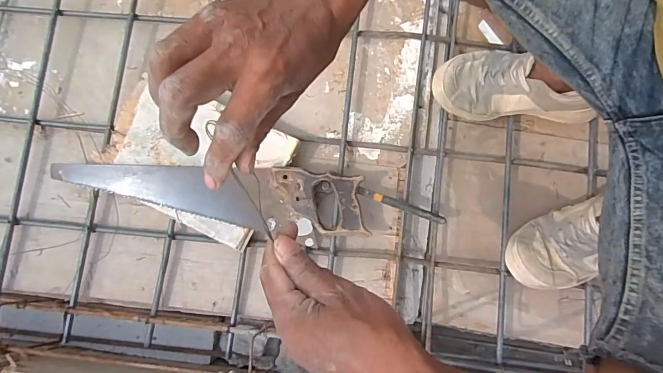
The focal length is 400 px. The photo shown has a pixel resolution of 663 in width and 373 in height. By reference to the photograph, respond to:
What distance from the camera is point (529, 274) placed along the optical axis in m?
0.59

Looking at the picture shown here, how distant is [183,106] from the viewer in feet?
0.73

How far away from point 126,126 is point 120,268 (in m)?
0.23

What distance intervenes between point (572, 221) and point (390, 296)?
0.946ft

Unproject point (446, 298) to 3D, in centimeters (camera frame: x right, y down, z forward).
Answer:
(18.8, 18.2, 64.5)

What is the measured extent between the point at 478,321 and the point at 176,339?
510 millimetres

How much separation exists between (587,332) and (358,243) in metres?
0.37

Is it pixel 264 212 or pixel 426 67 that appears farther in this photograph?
pixel 426 67

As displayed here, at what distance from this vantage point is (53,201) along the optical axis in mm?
677

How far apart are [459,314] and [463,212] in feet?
0.55

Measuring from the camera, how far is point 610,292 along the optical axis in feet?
1.20

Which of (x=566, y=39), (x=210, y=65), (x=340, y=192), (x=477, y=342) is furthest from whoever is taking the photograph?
(x=477, y=342)

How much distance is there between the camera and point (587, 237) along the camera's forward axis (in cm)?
55.3

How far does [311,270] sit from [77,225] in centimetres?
56.9

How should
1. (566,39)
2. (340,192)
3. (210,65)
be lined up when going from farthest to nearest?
(340,192), (566,39), (210,65)

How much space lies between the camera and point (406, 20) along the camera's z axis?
0.71 metres

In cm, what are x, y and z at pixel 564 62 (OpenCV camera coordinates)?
(25.5, -13.5, 43.1)

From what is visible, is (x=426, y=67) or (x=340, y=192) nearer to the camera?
(x=340, y=192)

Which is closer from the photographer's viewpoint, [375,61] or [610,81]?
[610,81]

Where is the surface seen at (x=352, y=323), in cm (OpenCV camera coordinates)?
(1.3, 8.3, 23.8)

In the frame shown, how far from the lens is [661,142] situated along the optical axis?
40.0 cm

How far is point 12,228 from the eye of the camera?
65.6 centimetres

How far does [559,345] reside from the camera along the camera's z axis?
66.2 cm
